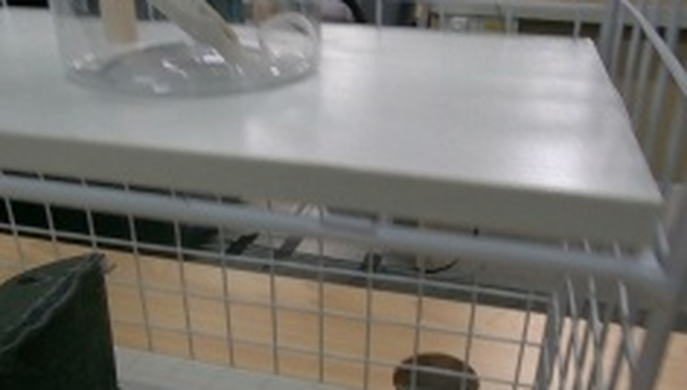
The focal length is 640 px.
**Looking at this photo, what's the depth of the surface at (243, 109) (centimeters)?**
15.0

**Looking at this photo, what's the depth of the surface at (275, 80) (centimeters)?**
16.5

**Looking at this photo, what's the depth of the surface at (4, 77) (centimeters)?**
18.0

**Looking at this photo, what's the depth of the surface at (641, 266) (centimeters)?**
10.9

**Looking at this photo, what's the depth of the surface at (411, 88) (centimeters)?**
16.8

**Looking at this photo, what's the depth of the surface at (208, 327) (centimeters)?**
40.2

